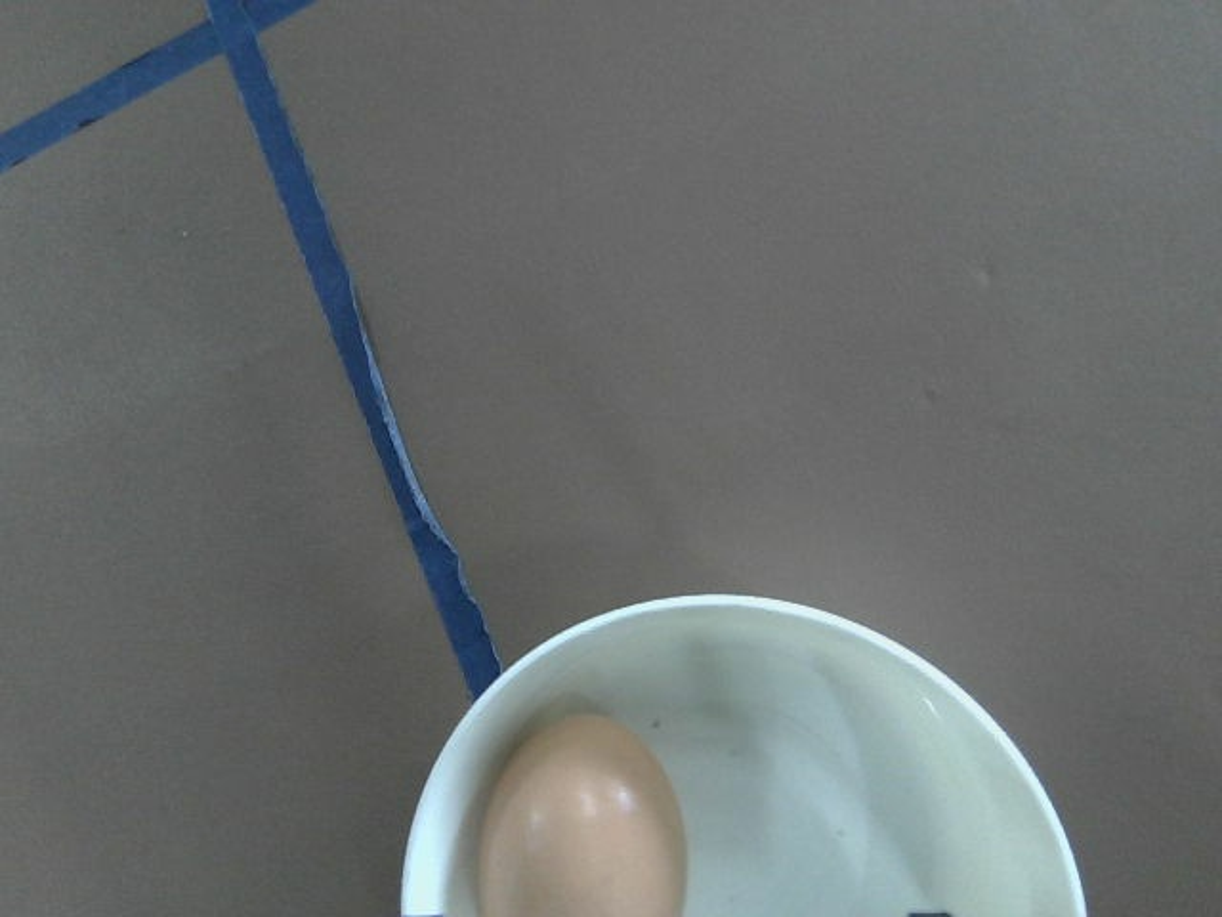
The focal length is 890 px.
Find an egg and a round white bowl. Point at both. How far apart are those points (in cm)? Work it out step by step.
Egg: pixel (583, 822), depth ≈ 17.4 cm
Round white bowl: pixel (846, 784), depth ≈ 20.0 cm
Offset across the image ≈ 5.9 cm
Depth offset = 20.0 - 17.4 = 2.6 cm
Distance = √(offset across the image² + depth offset²) = √(5.9² + 2.6²) = 6.4 cm
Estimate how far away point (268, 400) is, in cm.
22.8
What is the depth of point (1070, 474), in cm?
19.6
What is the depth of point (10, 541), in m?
0.241
